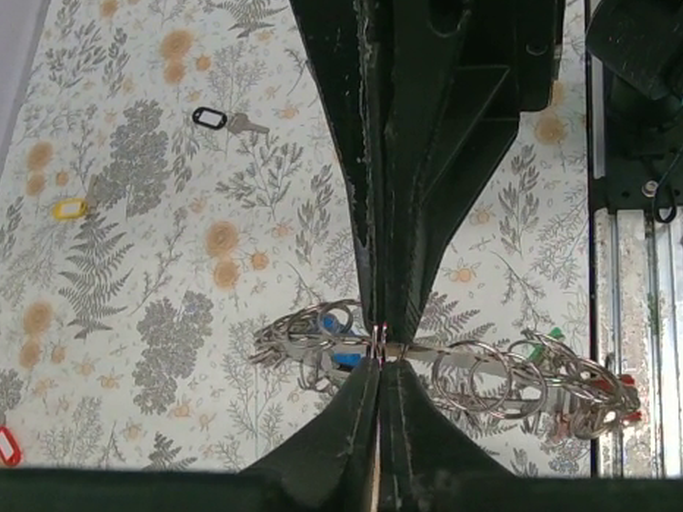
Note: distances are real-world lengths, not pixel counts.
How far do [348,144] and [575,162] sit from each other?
438mm

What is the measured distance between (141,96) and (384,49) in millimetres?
671

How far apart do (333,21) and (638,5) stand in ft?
1.164

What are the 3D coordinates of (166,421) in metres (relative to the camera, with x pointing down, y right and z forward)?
(0.164, -0.172, 0.565)

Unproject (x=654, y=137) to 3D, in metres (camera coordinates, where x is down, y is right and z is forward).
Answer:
(-0.105, 0.274, 0.484)

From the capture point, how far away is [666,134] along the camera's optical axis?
0.482m

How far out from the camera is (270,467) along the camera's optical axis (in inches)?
3.03

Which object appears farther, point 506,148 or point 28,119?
point 28,119

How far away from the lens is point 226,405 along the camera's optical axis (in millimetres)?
549

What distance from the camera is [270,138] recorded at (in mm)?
641

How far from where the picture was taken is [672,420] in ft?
1.363

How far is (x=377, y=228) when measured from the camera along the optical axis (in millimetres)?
139

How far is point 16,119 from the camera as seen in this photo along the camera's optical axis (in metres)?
0.794

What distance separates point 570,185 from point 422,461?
1.583ft

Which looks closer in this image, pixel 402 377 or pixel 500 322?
pixel 402 377

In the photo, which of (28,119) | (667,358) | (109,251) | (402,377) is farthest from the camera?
(28,119)

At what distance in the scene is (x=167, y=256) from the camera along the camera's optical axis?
63.4cm

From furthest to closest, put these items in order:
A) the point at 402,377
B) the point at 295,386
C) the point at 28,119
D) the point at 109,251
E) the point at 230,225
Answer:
the point at 28,119, the point at 109,251, the point at 230,225, the point at 295,386, the point at 402,377

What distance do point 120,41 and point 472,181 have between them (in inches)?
28.83

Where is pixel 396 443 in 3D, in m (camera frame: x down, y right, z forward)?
(0.029, 0.009, 0.087)

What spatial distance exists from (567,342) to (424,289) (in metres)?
0.358

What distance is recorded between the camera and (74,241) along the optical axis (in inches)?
27.02

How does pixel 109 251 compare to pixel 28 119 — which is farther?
pixel 28 119
